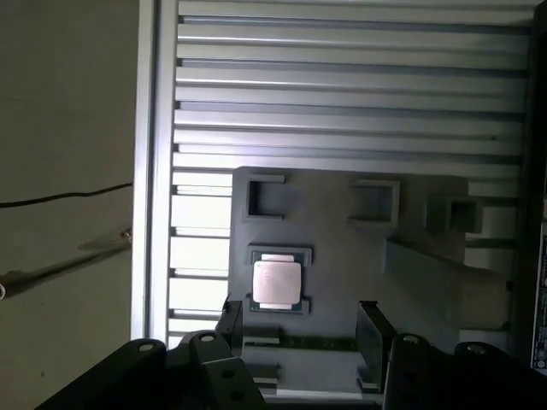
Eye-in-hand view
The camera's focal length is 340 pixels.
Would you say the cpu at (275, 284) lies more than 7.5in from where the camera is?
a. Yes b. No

a

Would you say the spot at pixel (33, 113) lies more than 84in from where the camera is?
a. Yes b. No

b

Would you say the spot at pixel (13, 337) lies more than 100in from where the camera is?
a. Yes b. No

b

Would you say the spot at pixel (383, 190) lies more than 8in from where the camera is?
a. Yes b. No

a

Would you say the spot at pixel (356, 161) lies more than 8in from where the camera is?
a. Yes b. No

a

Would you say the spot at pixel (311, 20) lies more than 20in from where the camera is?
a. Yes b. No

b

